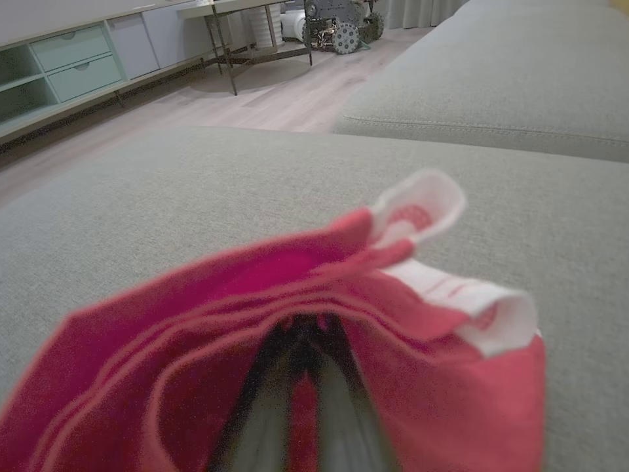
1. Camera-wise, the surface at <235, 147> or the surface at <600, 423>, which is closer? Reply in plain English.
the surface at <600, 423>
2. Estimate the true distance between the surface at <602, 280> and the surface at <154, 37>. Reply in plain English.
Roughly 250.2 cm in a straight line.
3. distance camera the surface at <154, 37>
Reply in plain English.
Depth: 201.8 cm.
4. Please determine how far apart the surface at <76, 121> and the surface at <162, 55> are. Reply in plain English.
Best guess: 68.3 cm.
